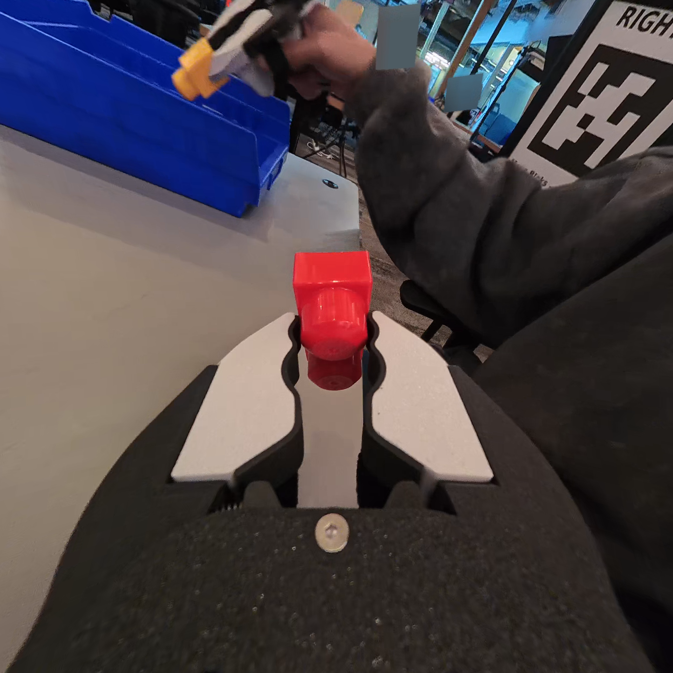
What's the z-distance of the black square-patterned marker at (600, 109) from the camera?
about 46.1cm

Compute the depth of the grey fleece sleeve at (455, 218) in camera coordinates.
about 37.4cm

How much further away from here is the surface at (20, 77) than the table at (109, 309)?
about 5.4cm

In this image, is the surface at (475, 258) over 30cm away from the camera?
yep

